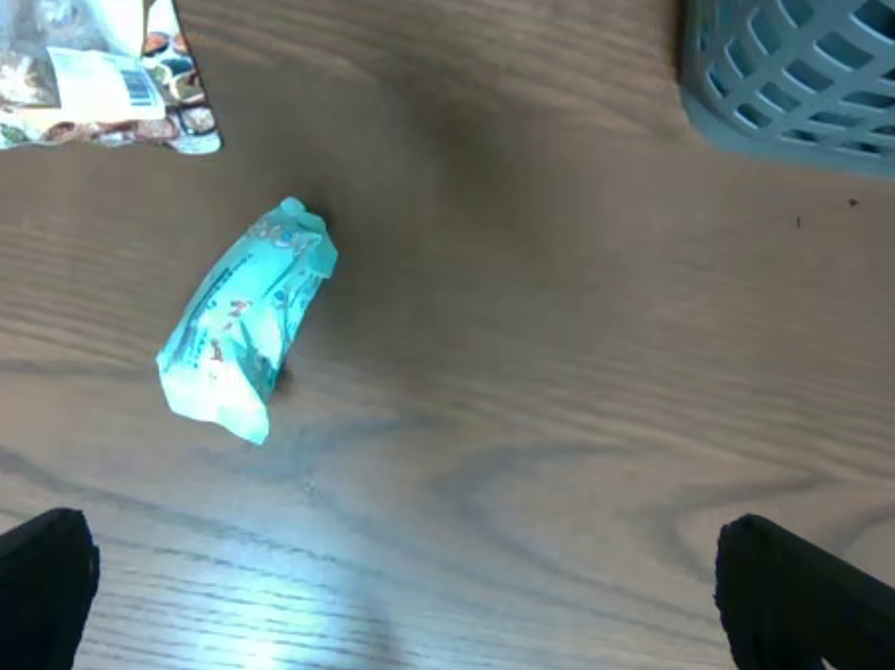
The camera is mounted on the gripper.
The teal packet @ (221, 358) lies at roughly 28 cm from the camera.
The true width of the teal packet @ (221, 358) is 5 cm.
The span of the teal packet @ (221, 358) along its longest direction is 13 cm.
